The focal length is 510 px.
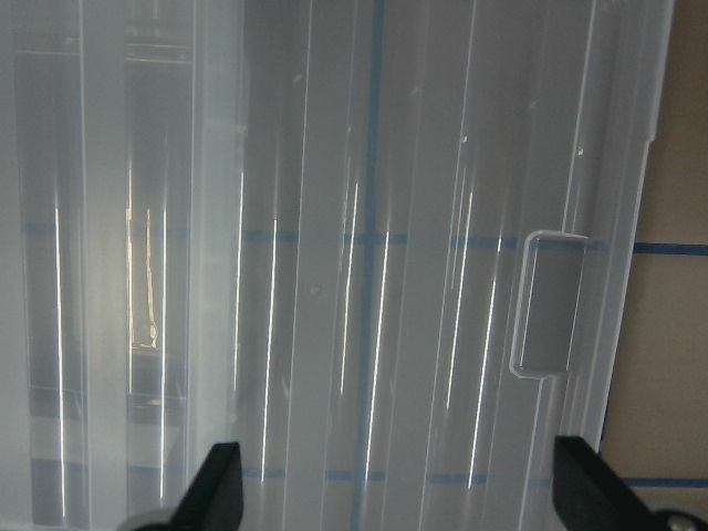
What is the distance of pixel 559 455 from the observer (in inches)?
5.58

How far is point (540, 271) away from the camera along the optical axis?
0.482m

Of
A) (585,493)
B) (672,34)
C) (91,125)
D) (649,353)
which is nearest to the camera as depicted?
(585,493)

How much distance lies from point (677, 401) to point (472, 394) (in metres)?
0.203

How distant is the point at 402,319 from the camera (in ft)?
1.604

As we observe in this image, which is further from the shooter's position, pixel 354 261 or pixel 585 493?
pixel 354 261

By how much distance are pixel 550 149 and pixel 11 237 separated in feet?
1.560

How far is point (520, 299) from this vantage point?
486 millimetres

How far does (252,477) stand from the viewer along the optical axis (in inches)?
20.37

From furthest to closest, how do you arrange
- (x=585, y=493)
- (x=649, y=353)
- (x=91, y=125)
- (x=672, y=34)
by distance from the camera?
(x=649, y=353)
(x=672, y=34)
(x=91, y=125)
(x=585, y=493)

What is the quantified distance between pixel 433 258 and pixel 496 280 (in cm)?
6.3

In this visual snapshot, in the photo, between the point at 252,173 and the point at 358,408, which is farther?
the point at 358,408

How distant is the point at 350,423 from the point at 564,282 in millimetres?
247

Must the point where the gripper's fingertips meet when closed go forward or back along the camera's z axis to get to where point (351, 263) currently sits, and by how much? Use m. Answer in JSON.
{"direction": "forward", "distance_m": 0.319}

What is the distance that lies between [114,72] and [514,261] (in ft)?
1.244

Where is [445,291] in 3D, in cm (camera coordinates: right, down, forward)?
(8.4, 2.4, 48.5)

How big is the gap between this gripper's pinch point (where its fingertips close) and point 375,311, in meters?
0.328

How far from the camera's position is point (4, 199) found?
1.409 ft

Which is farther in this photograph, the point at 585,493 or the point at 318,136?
the point at 318,136

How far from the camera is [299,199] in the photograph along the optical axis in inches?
18.42

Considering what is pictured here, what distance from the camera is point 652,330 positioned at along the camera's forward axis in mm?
493

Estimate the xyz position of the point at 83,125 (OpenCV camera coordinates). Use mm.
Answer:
(-222, -114, 418)

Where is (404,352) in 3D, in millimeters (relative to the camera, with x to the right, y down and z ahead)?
(46, 84, 495)

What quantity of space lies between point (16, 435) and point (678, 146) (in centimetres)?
65.7

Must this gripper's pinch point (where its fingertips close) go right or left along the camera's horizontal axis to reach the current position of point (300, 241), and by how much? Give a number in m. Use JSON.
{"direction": "left", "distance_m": 0.063}

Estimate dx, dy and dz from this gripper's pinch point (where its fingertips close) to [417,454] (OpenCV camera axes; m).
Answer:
(0.049, 0.131, 0.354)

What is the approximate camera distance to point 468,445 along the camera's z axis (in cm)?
51.3
